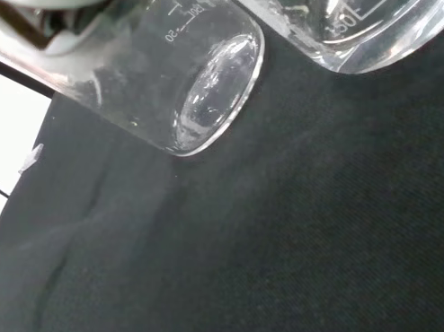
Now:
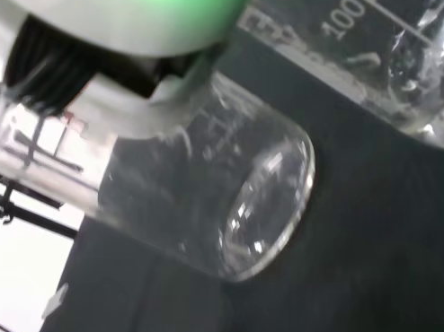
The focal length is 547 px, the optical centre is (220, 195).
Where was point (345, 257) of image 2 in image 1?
[269, 143]
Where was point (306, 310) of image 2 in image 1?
[232, 185]
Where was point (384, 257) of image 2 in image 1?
[296, 146]
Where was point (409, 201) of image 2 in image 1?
[325, 101]
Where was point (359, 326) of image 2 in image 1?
[267, 199]
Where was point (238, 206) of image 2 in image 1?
[194, 91]
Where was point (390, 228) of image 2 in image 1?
[307, 123]
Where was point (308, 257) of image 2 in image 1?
[243, 141]
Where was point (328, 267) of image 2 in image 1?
[255, 151]
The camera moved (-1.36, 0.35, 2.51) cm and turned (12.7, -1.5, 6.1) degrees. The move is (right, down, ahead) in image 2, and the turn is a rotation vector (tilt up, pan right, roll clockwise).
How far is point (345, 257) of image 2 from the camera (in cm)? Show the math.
In image 1: (269, 143)
Lens distortion: small
With the camera's turn undone = (269, 143) rotated by (-12.7, 1.5, -6.1) degrees = (284, 259)
Parallax in x = 284 - 345 = -61 px
Pixels from centre = 284 - 220 = 64 px
Depth = (focal length · move right - pixels from centre · move ahead) / parallax = (547 · (-1.36) - 64 · 2.51) / (-61) = (-743.92 - 160.64) / (-61) = -904.56 / (-61) = 14.8 cm
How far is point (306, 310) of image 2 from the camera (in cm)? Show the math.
In image 1: (232, 185)
Lens distortion: small
With the camera's turn undone = (232, 185) rotated by (-12.7, 1.5, -6.1) degrees = (252, 306)
Parallax in x = 252 - 306 = -54 px
Pixels from centre = 252 - 220 = 32 px
Depth = (focal length · move right - pixels from centre · move ahead) / parallax = (547 · (-1.36) - 32 · 2.51) / (-54) = (-743.92 - 80.32) / (-54) = -824.24 / (-54) = 15.3 cm
